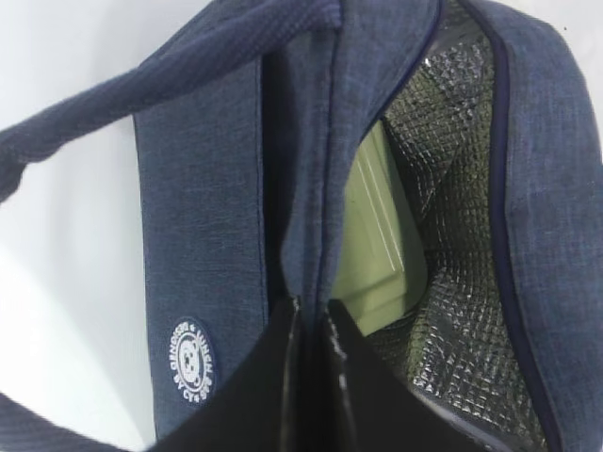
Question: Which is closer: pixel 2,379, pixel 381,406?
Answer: pixel 381,406

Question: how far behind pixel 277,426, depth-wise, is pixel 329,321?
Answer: about 3 cm

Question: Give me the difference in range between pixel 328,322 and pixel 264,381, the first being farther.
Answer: about 2 cm

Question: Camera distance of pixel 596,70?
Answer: about 51 cm

